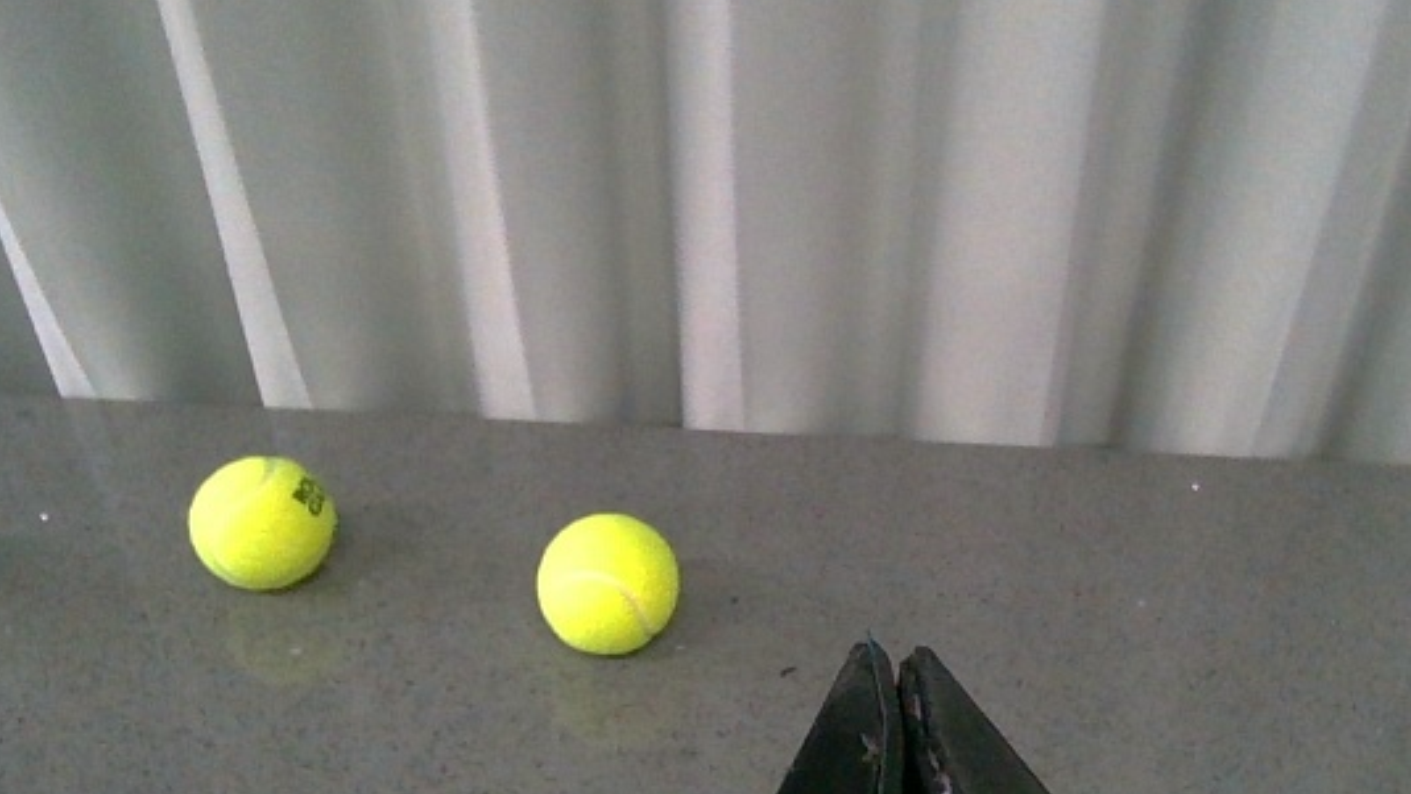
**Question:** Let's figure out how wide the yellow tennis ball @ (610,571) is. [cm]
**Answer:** Around 6.6 cm

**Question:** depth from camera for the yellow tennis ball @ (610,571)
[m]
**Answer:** Around 0.486 m

